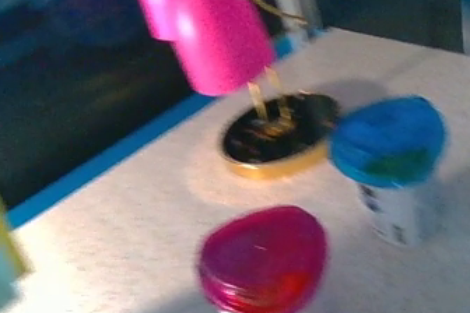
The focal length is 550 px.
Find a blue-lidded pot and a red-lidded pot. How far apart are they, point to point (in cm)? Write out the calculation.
Blue-lidded pot: pixel (388, 144), depth ~ 44.3 cm
Red-lidded pot: pixel (262, 264), depth ~ 37.3 cm
Difference across the image ~ 13.3 cm
Depth difference = 44.3 - 37.3 = 7.0 cm
Total distance = sqrt(difference across the image**2 + depth difference**2) = sqrt(13.3**2 + 7.0**2) = 15.0 cm
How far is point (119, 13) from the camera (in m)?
0.759
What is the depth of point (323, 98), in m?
0.689
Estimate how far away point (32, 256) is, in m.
0.645
